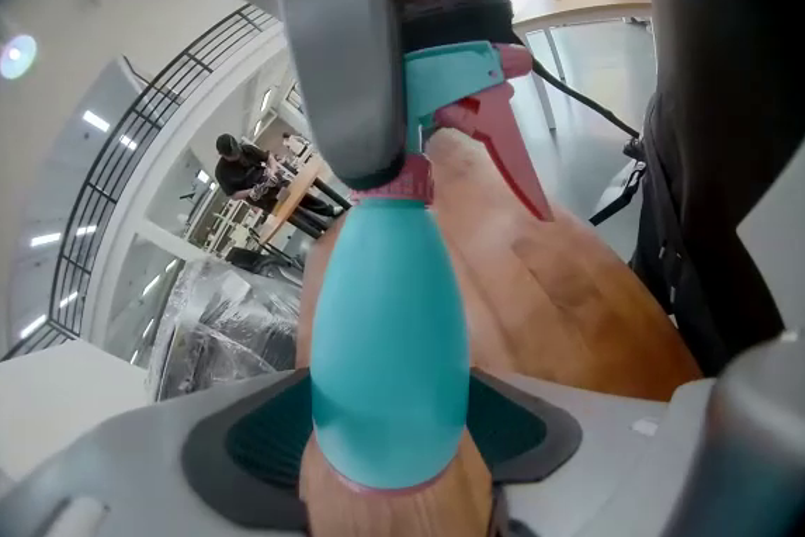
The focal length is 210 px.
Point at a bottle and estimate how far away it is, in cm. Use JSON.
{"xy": [388, 359], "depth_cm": 6.3}
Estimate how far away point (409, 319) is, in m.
0.063
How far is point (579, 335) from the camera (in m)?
0.163
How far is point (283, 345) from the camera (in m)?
0.596
